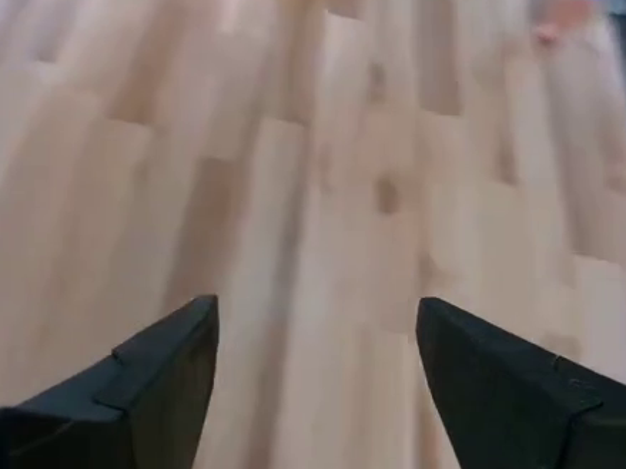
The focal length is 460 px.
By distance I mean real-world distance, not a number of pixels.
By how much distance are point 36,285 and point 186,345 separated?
268mm

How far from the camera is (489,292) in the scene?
0.353 meters

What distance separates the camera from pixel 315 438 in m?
0.286

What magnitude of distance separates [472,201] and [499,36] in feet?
0.691

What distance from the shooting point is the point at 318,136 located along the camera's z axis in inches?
15.18

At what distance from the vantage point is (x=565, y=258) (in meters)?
0.378

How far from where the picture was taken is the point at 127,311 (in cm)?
29.6

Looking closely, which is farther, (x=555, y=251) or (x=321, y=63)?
(x=321, y=63)

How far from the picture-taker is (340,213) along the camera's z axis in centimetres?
35.8

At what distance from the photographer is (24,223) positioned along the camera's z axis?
0.307m

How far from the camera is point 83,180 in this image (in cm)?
32.9

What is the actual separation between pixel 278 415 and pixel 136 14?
1.187 feet

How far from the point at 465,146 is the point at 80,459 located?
0.411 meters

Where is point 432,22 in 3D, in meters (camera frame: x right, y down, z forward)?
(0.120, -0.215, 0.475)

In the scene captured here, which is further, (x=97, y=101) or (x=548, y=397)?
(x=97, y=101)

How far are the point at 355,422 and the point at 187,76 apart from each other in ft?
0.992

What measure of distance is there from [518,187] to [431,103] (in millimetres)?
106

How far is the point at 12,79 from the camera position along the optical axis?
0.354 metres

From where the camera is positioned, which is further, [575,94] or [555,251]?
[575,94]

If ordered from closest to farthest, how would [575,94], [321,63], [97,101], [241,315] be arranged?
1. [241,315]
2. [97,101]
3. [321,63]
4. [575,94]

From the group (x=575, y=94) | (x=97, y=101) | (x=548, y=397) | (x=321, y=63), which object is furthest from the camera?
(x=575, y=94)

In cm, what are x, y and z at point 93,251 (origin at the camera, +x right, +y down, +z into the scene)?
(-15.1, 1.2, 30.8)

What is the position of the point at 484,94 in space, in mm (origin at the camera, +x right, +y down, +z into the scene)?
(159, -131, 442)
